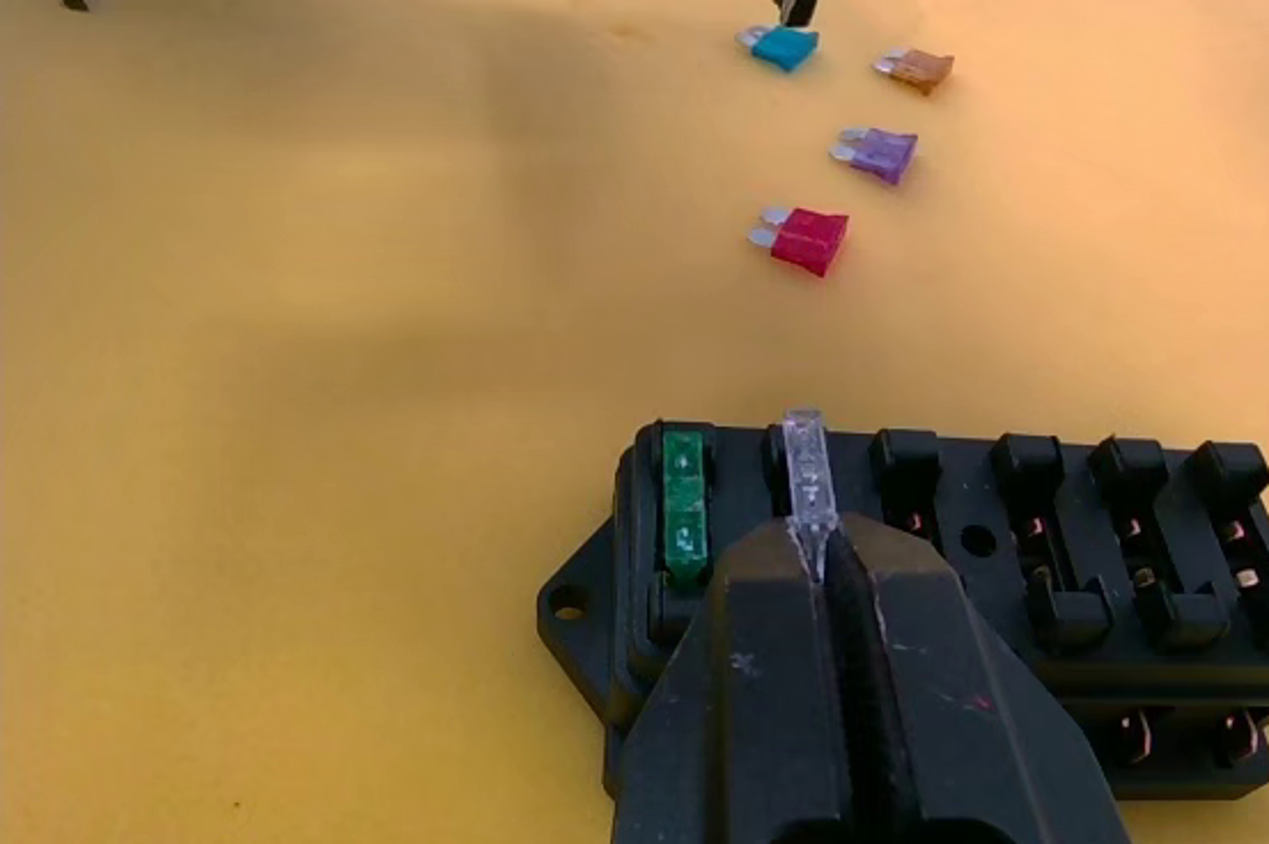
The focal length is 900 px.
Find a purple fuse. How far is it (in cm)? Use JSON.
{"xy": [880, 152], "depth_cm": 22.5}
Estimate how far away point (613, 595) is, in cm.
12.7
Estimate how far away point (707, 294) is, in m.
0.187
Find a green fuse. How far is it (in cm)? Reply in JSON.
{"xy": [684, 519], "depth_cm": 11.4}
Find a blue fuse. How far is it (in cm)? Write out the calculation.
Pixel: (783, 47)
Edges: (739, 40), (811, 54)
Apparent size = √((811 − 739)² + (54 − 40)²) = 73 px
Physical size ≈ 2.1 cm
Distance = focal length × physical size / apparent size = 900 × 2.1 / 73 = 25.9 cm
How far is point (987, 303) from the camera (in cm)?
19.9
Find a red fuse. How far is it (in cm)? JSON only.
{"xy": [804, 237], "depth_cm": 19.5}
